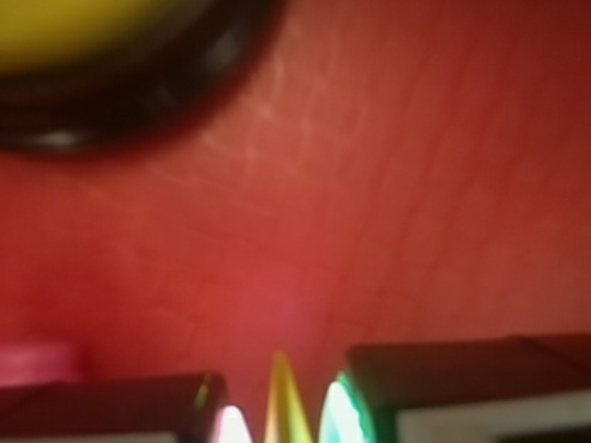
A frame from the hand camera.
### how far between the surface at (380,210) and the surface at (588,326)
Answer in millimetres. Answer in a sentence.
Taking depth into account, the surface at (380,210) and the surface at (588,326) are 56 millimetres apart.

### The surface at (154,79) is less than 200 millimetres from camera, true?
Yes.

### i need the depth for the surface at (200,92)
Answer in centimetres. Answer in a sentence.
The surface at (200,92) is at a depth of 8.8 centimetres.

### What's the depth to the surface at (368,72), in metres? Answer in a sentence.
In camera coordinates, the surface at (368,72) has a depth of 0.095 metres.

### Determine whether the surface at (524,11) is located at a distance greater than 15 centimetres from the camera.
No.

